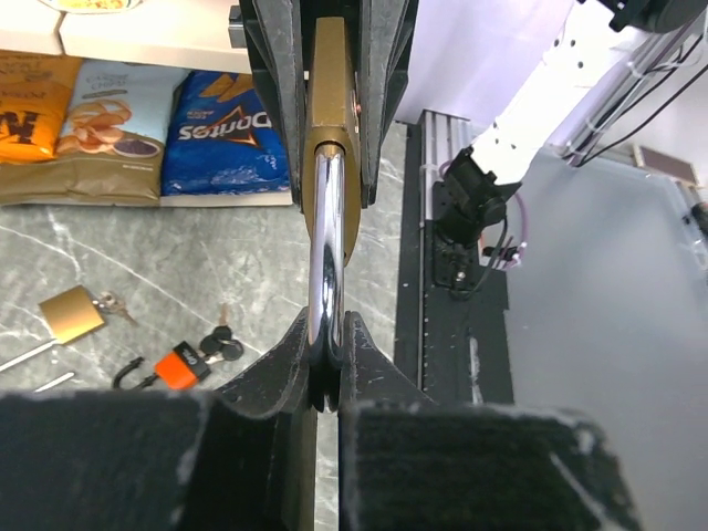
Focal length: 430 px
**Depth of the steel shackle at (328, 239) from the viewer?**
10.4cm

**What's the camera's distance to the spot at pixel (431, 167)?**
73.0cm

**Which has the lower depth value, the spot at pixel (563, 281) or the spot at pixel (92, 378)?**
The spot at pixel (92, 378)

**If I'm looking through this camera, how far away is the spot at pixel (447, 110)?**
81.2cm

